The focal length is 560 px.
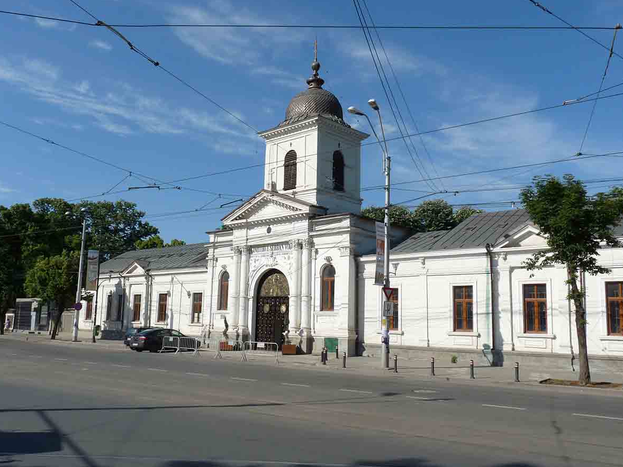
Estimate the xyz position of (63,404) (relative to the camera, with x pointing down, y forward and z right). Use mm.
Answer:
(3670, 11961, -5327)

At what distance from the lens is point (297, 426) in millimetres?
10024

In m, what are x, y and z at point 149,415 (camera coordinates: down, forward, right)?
(3.54, 10.82, -3.16)

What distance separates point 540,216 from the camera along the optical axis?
66.5ft

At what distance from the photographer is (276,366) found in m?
25.8

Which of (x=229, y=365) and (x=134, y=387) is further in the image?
(x=229, y=365)

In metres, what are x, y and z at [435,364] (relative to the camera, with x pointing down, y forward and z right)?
(6.35, 26.98, 6.05)

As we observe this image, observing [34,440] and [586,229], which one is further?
[586,229]

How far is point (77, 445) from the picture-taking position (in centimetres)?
817

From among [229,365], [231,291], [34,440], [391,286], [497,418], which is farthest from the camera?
[231,291]

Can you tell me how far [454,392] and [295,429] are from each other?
829 cm

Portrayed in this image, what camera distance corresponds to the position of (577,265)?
65.5ft

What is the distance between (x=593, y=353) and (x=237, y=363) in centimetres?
1594

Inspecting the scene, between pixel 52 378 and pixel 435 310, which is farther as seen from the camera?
pixel 435 310

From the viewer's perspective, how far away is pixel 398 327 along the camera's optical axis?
99.2 feet

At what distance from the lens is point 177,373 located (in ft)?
65.5

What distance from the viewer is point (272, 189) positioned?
37.5m

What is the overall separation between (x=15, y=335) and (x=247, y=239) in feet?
91.3

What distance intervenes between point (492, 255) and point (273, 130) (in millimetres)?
17442

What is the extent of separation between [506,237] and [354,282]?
29.5 ft

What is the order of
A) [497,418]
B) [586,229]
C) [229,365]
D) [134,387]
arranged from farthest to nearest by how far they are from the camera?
[229,365]
[586,229]
[134,387]
[497,418]

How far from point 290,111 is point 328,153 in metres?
4.53

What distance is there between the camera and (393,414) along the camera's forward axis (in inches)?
461
